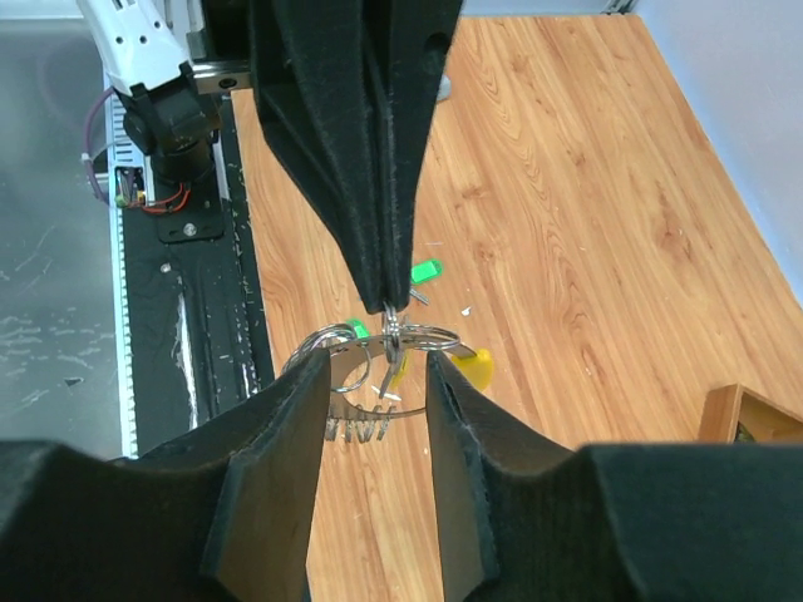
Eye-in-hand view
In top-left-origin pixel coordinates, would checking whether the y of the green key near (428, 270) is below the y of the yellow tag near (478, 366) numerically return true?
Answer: yes
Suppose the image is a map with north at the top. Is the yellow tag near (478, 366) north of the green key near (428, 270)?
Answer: no
